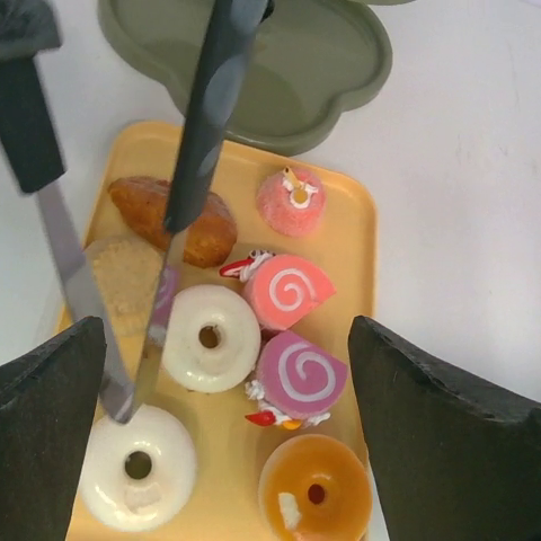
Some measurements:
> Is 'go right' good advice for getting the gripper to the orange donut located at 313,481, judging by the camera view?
yes
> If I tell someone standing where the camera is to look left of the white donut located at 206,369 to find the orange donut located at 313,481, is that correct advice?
no
